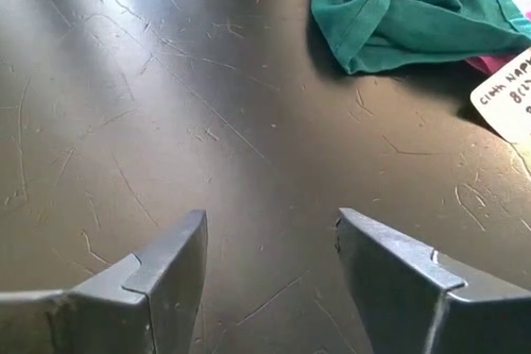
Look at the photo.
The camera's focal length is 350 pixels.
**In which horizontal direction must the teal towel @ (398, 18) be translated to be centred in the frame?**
Left

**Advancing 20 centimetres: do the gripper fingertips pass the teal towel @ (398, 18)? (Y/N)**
Y

